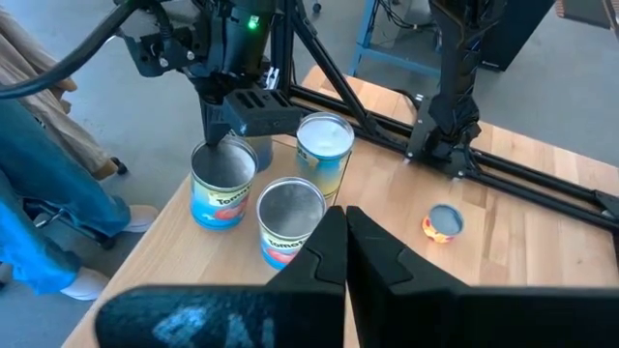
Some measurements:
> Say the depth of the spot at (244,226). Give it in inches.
It's roughly 15.3 inches from the lens.
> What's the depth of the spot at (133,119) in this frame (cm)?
About 166.5 centimeters.
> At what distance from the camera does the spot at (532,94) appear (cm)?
Approximately 224.7 centimeters.
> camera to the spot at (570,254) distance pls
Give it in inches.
About 22.5 inches from the camera.
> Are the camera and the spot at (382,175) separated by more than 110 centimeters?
No
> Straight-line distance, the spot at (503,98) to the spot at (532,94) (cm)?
It comes to 26.3 centimeters.
